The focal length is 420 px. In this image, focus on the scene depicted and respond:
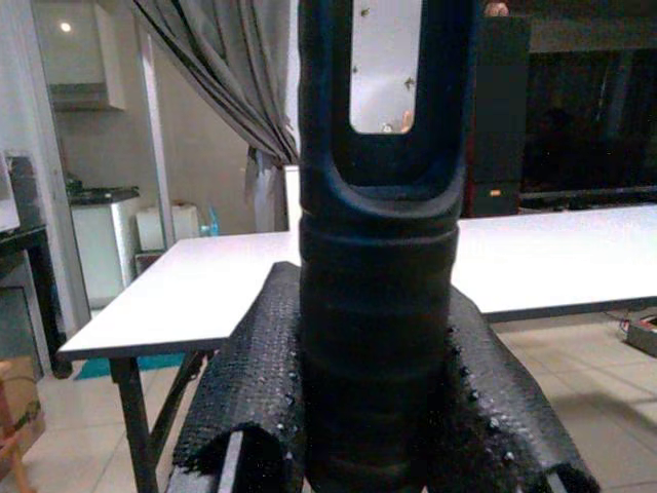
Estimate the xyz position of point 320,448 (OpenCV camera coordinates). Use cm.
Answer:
(-0.1, 3.4, 6.8)

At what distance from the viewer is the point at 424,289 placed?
0.060 meters

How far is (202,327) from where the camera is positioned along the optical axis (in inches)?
23.13

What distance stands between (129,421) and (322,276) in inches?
26.12

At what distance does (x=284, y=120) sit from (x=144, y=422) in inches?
57.01

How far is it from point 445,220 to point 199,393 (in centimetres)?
4.2

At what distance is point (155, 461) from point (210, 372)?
741 millimetres

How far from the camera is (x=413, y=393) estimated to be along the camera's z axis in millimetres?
63

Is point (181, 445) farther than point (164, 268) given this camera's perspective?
No

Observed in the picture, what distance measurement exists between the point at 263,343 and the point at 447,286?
2.9 centimetres

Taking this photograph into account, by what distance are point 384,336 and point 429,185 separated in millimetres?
24

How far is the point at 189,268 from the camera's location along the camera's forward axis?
0.844 meters

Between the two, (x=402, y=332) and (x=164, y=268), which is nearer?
(x=402, y=332)

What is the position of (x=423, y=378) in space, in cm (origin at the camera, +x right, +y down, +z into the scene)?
(1.5, 2.1, 6.3)

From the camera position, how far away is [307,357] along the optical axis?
0.213 ft

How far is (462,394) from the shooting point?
0.060 m

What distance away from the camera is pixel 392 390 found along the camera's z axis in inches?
2.45

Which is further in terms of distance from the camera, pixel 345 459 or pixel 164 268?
pixel 164 268

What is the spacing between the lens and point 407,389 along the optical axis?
6.3cm

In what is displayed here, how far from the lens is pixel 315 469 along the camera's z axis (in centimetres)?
6.9

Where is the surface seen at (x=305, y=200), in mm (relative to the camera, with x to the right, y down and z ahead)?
(-3, -6, 63)
